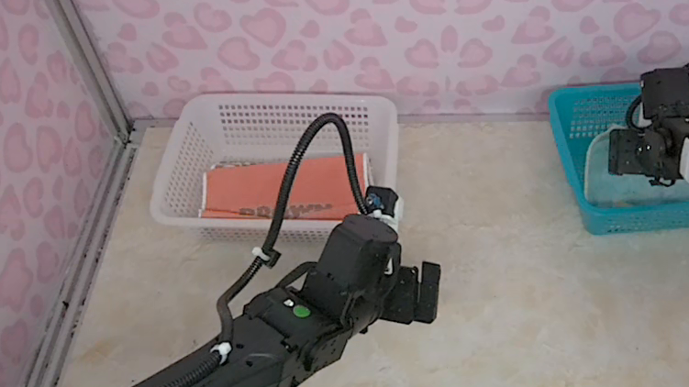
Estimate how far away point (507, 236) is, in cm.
107.2
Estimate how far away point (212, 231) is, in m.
1.014
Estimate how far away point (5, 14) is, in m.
0.945
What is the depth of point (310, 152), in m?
0.628
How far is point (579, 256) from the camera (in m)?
1.055
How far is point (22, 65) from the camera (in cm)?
98.8
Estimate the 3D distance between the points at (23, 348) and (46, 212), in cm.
20.1
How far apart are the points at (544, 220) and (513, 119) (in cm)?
22.6
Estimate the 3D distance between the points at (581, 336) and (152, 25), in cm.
82.0
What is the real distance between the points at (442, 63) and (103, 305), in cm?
65.8
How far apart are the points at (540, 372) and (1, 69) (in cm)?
84.5
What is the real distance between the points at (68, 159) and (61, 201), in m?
0.071
